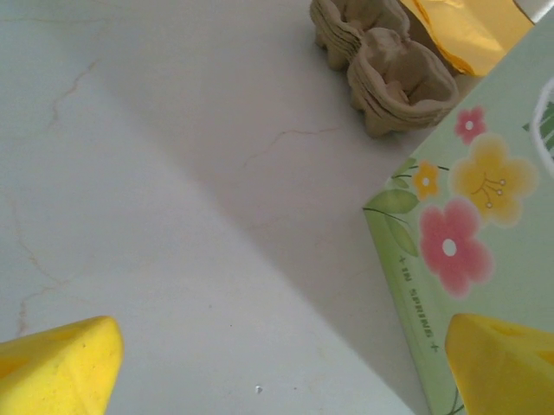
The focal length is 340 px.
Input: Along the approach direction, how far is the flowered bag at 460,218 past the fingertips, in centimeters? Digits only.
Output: 13.1
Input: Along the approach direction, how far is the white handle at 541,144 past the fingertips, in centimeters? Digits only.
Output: 9.8
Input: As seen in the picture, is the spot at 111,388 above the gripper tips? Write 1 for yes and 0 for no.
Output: 0
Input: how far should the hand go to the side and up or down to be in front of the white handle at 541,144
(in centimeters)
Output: 13.1 to the right / 2.7 up
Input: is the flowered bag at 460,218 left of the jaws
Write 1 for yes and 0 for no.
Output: 0
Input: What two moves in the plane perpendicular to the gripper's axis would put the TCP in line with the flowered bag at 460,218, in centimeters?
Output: 11.9 to the right / 3.2 down
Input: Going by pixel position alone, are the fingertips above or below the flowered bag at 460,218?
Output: below
